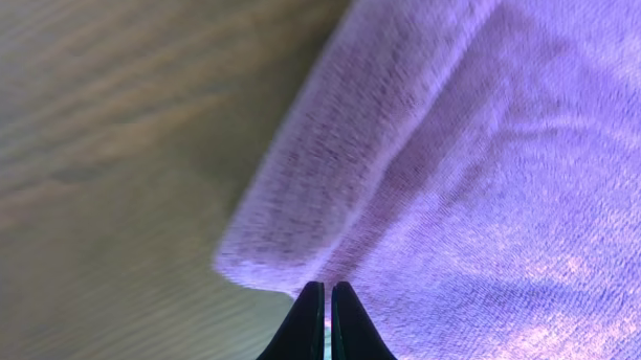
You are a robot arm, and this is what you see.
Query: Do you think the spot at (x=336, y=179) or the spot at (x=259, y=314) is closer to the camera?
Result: The spot at (x=336, y=179)
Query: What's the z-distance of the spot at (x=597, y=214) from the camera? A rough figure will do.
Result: 135 mm
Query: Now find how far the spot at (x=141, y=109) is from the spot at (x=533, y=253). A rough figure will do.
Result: 192 mm
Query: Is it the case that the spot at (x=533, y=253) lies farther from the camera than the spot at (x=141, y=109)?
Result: No
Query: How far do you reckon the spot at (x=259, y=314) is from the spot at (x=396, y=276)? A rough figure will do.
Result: 71 mm
